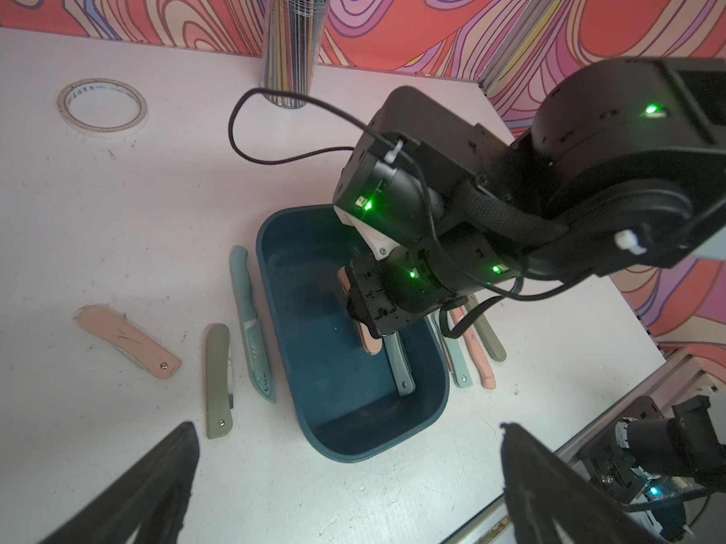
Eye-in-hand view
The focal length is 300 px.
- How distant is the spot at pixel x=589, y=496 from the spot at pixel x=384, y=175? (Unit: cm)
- 12.7 cm.
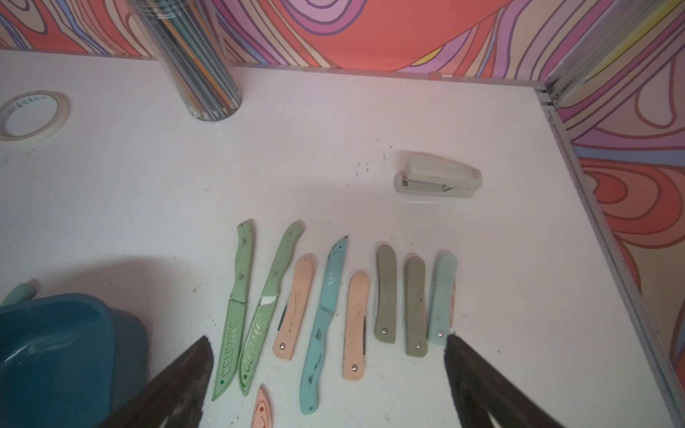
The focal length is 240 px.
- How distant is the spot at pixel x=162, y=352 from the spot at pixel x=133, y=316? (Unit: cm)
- 4.7 cm.
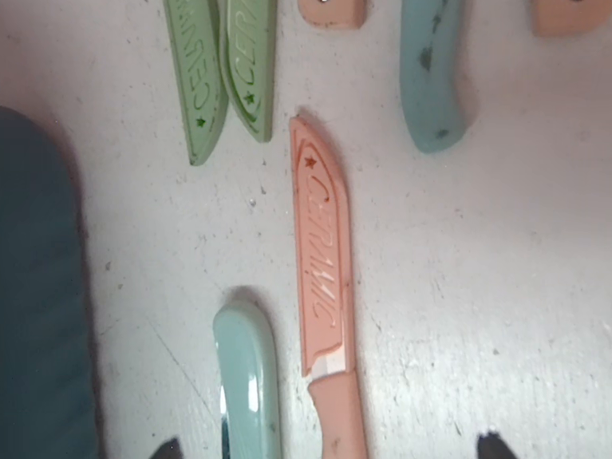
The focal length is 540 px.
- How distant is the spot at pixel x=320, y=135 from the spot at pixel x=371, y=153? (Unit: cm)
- 2.0 cm.
